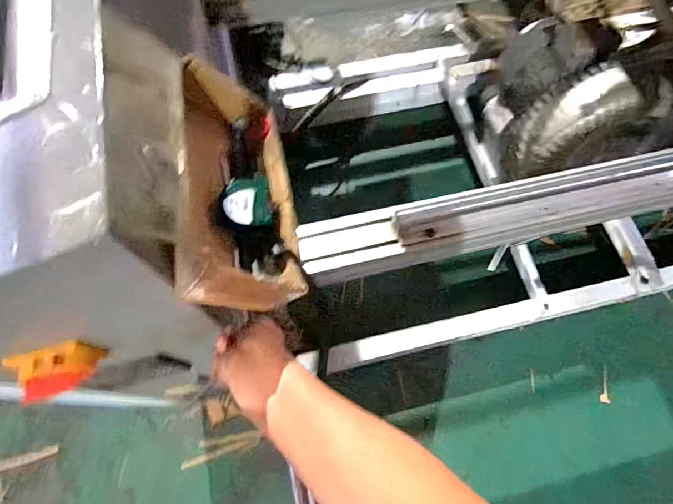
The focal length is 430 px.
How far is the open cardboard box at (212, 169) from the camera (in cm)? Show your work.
Opposite edges: (230, 77), (222, 308)
Real size ≈ 23.1 cm
Size in the image = √((230 - 222)² + (308 - 77)²) = 231 px
Depth = focal length × real size / size in the image = 430 × 23.1 / 231 = 43.0 cm
